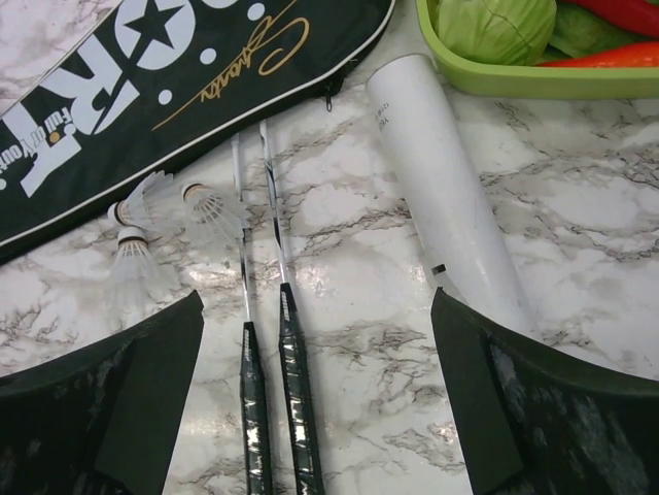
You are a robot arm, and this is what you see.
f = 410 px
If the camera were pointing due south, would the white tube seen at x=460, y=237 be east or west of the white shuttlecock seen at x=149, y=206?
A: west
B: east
A

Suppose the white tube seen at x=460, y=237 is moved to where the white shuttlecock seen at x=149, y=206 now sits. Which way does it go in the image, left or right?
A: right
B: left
B

